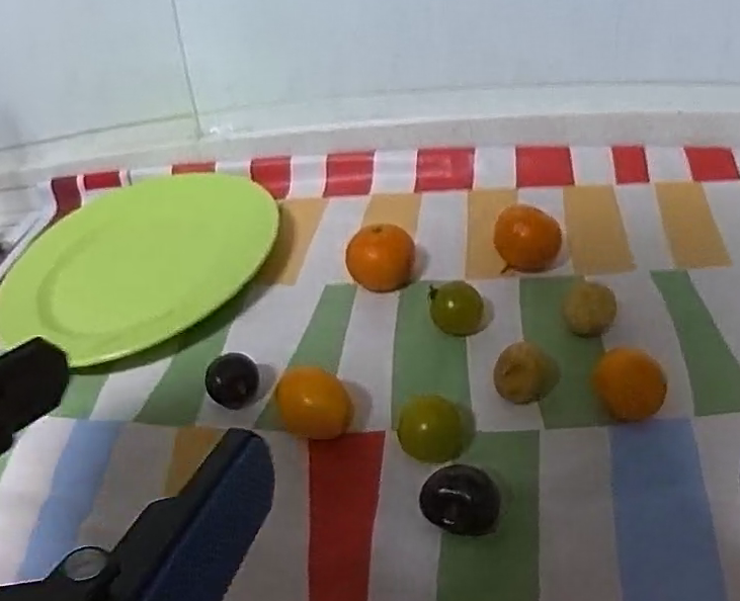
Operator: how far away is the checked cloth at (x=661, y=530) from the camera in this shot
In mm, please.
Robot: Around 214 mm
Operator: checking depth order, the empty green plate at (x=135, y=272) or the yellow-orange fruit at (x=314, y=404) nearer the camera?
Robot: The yellow-orange fruit
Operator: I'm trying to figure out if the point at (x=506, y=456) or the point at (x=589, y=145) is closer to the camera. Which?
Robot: The point at (x=506, y=456)
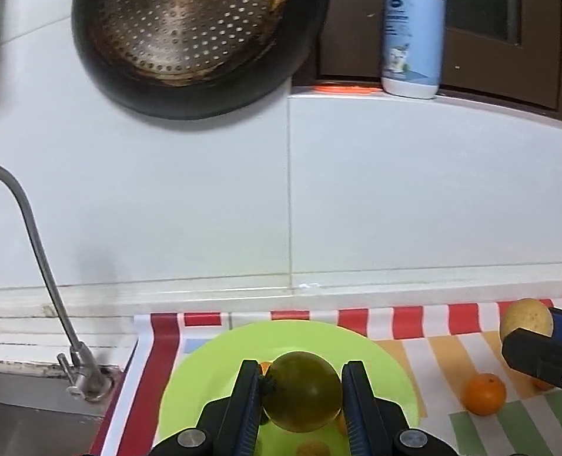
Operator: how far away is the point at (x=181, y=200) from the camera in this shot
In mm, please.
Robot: Around 348 mm
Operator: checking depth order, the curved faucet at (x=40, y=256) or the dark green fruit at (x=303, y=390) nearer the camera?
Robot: The dark green fruit
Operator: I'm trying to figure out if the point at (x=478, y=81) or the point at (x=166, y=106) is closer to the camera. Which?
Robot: The point at (x=166, y=106)
